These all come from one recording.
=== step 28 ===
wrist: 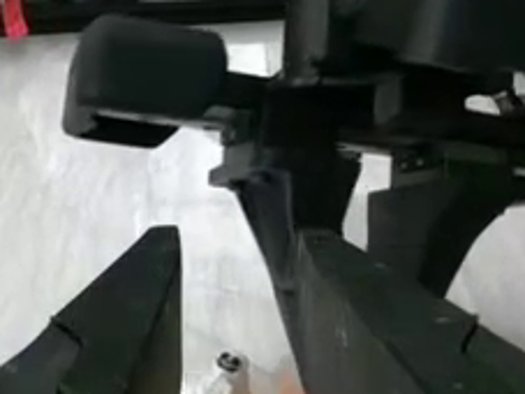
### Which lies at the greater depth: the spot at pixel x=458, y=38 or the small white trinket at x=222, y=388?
small white trinket at x=222, y=388

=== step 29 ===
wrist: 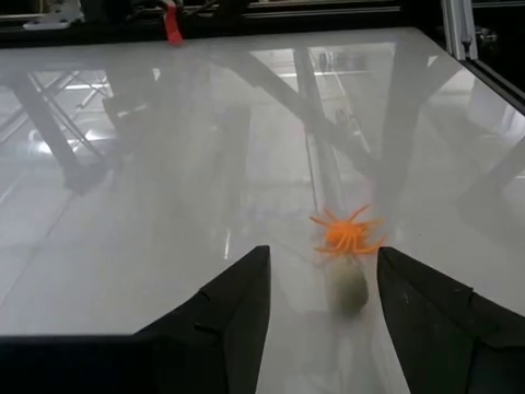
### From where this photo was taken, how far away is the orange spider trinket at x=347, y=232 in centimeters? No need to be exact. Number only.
16

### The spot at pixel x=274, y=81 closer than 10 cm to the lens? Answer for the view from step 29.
no

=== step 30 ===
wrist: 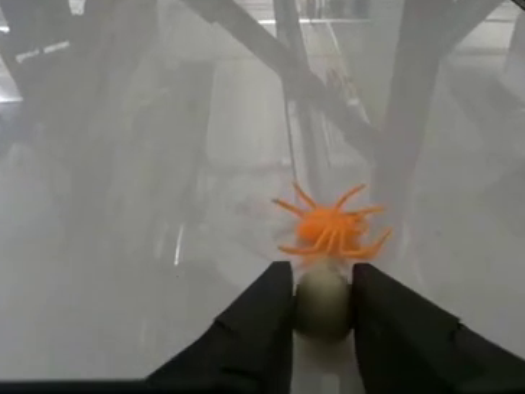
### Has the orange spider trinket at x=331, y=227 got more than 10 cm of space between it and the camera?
yes

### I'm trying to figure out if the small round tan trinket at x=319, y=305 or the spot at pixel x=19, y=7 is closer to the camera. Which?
small round tan trinket at x=319, y=305

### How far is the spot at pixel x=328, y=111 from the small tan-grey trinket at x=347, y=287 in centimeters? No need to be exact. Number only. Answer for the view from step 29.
15

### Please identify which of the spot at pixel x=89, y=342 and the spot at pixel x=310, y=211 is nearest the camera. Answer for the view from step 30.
spot at pixel x=89, y=342

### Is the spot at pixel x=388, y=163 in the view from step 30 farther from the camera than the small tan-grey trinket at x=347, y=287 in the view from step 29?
yes

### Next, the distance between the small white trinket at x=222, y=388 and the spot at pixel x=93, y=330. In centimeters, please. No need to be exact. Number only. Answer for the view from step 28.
20

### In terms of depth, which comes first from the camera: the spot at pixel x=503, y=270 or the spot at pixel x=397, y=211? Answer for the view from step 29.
spot at pixel x=503, y=270

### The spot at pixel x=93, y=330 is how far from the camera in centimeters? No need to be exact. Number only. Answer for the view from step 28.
7

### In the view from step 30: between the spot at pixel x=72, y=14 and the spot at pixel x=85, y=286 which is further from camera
spot at pixel x=72, y=14

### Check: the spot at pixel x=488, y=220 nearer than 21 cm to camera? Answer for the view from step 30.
yes

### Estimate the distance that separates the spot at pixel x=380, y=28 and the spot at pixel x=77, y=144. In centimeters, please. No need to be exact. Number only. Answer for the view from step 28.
23

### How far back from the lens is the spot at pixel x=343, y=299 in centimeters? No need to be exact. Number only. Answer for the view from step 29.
13

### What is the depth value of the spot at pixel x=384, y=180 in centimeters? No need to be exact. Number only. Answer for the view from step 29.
19

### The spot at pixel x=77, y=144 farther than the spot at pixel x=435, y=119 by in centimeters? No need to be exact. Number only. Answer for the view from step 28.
17

